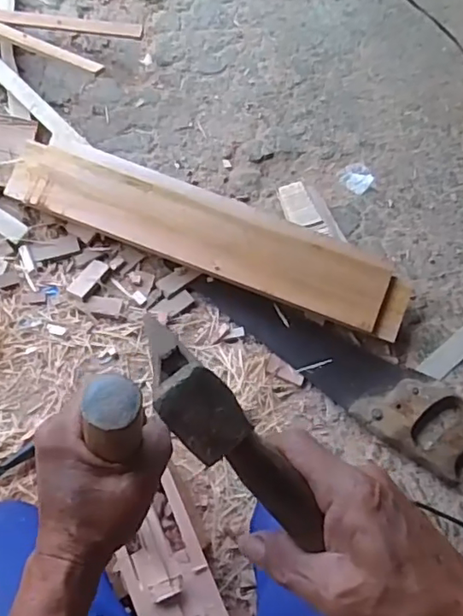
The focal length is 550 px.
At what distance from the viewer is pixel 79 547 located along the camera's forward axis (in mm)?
334

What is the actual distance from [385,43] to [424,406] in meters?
0.73

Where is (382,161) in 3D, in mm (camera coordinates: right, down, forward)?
(265, -257, 968)

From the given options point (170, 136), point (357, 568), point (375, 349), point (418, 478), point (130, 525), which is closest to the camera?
point (357, 568)

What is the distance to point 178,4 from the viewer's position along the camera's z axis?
3.617 feet

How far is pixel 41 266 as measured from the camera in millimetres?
825

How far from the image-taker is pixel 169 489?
1.802 feet

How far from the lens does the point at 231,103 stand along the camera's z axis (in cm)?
100.5

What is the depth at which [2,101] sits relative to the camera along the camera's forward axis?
3.193 feet

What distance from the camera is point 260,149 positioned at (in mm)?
965

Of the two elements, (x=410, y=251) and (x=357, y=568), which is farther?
(x=410, y=251)

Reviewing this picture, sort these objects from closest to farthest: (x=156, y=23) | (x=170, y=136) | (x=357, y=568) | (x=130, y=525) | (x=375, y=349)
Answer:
(x=357, y=568)
(x=130, y=525)
(x=375, y=349)
(x=170, y=136)
(x=156, y=23)

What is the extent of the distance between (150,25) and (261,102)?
28.9 centimetres

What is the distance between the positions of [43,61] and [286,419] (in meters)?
0.78

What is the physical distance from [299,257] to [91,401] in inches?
21.02

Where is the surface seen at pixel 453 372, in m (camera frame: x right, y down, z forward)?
(0.329, 0.095, 0.812)

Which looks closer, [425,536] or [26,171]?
[425,536]

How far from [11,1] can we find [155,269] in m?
0.63

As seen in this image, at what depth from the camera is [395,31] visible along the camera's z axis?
1.10 meters

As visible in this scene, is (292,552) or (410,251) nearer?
(292,552)

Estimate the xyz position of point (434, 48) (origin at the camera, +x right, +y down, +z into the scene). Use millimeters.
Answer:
(397, -508, 1079)

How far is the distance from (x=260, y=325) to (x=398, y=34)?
69.6 centimetres

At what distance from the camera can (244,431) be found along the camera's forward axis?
264 millimetres
